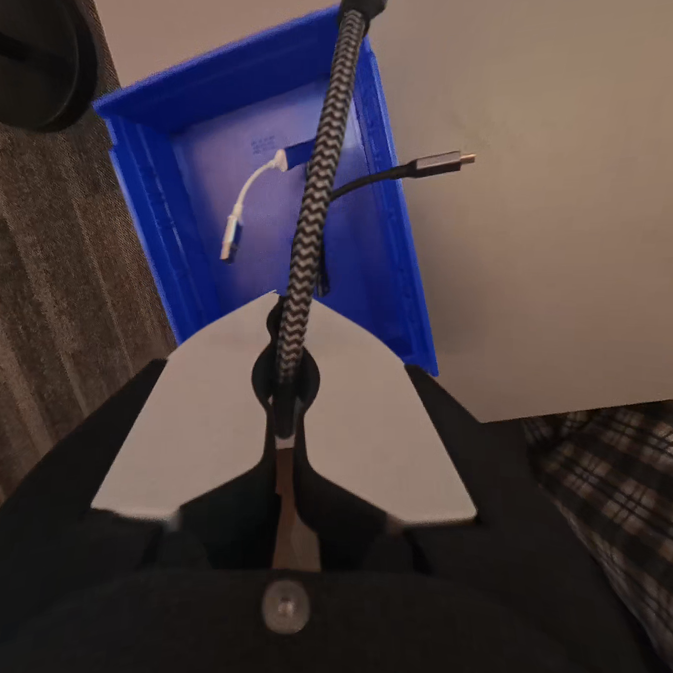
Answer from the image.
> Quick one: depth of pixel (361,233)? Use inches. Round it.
16
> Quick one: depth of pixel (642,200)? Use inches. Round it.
16
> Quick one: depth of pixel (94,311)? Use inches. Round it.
49
